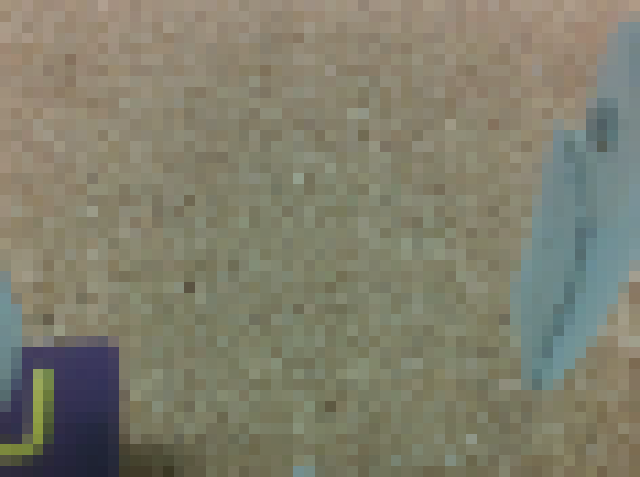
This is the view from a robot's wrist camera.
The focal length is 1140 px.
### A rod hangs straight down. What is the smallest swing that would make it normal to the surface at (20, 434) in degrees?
3 degrees

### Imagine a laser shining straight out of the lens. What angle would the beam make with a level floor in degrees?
43 degrees

